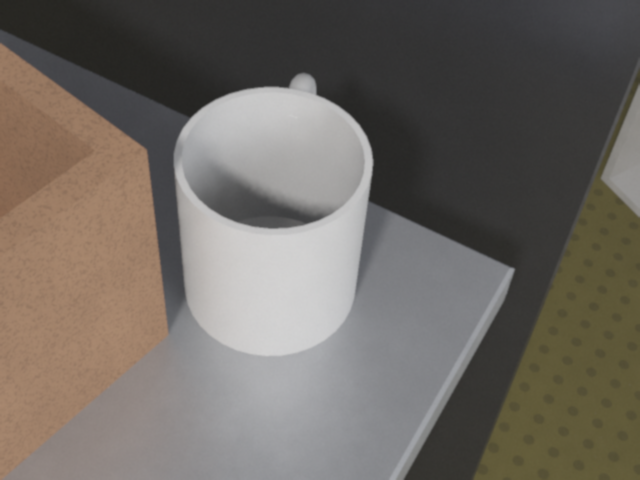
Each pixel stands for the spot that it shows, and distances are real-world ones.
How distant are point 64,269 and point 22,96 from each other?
0.065 m

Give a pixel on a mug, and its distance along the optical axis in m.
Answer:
(271, 185), 0.473 m

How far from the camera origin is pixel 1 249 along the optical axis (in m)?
0.328

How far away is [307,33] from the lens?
576 mm

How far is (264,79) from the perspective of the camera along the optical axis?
623 millimetres

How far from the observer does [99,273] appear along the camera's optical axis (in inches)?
14.90

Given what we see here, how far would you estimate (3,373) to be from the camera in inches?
14.38

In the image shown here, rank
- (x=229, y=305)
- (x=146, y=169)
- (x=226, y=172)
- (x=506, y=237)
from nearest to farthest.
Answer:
(x=146, y=169) → (x=229, y=305) → (x=226, y=172) → (x=506, y=237)

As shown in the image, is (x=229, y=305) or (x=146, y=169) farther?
(x=229, y=305)

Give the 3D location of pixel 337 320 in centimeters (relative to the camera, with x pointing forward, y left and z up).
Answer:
(45.2, -0.8, -3.5)

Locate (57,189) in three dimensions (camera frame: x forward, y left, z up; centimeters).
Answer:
(34.4, 8.8, 1.7)

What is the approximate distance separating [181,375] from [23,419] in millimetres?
72

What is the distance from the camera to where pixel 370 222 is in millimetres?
497

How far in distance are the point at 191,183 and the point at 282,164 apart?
48 mm

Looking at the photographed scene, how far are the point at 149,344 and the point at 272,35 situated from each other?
22.6 cm

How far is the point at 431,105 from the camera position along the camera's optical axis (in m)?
0.566

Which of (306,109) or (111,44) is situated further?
(111,44)

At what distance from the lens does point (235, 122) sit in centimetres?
43.4
